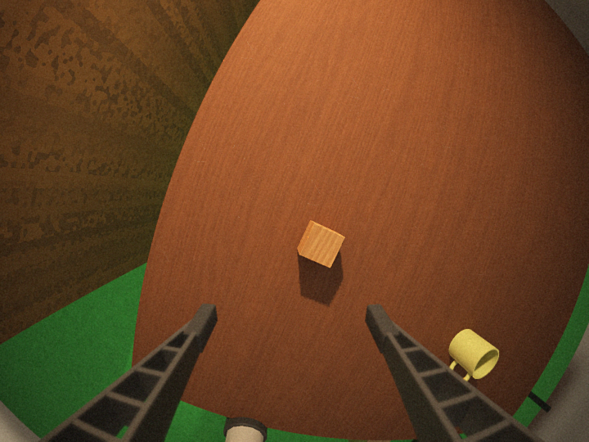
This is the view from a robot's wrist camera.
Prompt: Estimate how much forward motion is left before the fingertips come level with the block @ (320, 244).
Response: 214 millimetres

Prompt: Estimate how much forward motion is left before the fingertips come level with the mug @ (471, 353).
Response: 191 millimetres

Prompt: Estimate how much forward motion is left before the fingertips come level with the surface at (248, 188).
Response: 261 millimetres

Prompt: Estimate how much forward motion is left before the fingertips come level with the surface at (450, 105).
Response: 290 millimetres

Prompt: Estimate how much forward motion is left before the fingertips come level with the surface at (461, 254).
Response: 268 millimetres

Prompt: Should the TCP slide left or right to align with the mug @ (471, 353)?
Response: right

